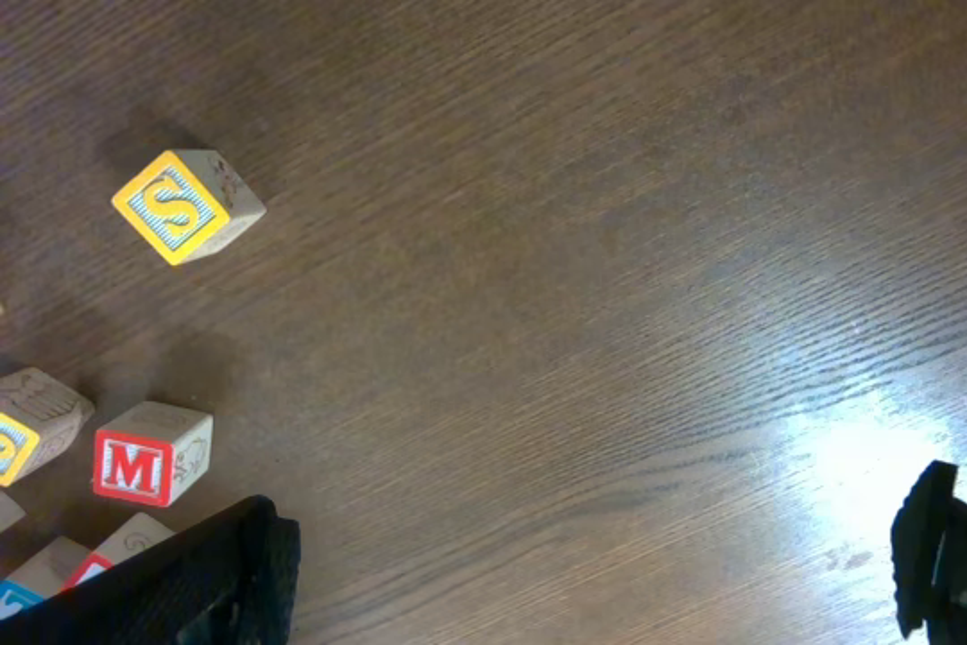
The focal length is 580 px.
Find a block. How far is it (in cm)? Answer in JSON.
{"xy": [188, 203], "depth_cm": 20.5}
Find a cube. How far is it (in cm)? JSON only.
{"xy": [153, 445], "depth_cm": 23.1}
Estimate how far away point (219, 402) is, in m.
0.259
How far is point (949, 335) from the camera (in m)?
0.267
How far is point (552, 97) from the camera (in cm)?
23.0
